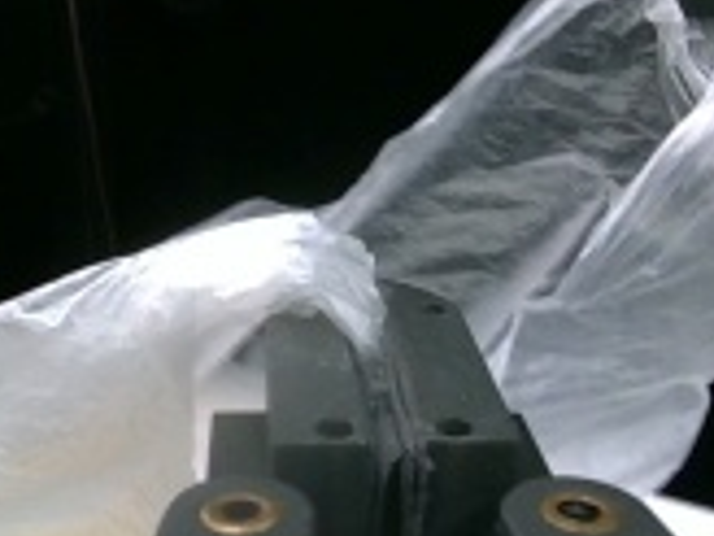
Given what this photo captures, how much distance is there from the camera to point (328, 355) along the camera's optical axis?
3.77 inches

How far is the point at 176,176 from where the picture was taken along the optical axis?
1722 mm

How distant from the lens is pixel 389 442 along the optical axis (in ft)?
0.282

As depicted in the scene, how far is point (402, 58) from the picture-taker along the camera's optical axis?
4.857 ft

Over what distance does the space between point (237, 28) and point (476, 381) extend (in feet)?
5.146

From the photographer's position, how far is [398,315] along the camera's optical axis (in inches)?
4.26

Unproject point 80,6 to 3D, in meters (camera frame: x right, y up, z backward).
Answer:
(-0.452, 0.425, -1.517)

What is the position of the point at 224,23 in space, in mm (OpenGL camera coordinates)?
(-228, 411, -1596)

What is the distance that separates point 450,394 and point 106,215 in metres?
1.622

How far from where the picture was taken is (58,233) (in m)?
1.621

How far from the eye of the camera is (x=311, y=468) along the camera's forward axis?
8.0 cm

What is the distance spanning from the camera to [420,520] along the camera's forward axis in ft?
0.262

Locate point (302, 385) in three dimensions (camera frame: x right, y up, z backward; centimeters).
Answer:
(-0.5, -1.1, -9.0)

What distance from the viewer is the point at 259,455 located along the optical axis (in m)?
0.086
